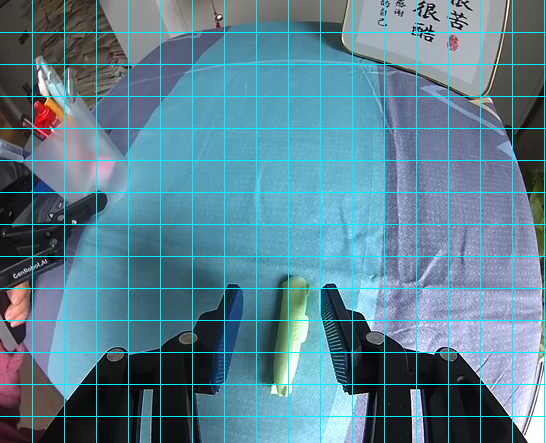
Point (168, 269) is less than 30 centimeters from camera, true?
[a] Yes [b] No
[a]
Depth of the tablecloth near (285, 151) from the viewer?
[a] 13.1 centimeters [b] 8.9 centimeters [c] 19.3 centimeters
[c]
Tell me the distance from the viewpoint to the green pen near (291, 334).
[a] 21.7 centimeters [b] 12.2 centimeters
[b]
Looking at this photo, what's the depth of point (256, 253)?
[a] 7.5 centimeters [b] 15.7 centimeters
[b]
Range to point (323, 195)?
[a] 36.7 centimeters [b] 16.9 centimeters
[b]
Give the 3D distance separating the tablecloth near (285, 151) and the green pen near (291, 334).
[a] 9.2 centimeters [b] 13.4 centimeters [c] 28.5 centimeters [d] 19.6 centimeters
[b]
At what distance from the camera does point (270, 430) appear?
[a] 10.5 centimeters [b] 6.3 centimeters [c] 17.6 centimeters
[a]
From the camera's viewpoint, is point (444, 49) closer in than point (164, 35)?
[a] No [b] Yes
[b]
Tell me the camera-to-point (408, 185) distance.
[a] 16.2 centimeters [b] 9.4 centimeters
[a]
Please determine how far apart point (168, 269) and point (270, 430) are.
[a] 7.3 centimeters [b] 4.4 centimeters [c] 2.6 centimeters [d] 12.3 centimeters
[d]
